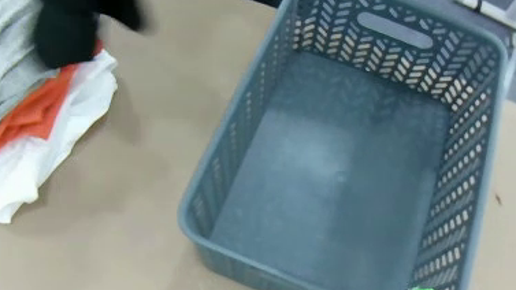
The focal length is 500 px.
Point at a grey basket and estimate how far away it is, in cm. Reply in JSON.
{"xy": [336, 192], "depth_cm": 50.7}
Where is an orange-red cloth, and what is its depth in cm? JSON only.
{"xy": [32, 119], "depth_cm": 42.4}
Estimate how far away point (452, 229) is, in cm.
41.7
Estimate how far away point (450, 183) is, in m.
0.467
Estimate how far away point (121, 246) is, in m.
0.463
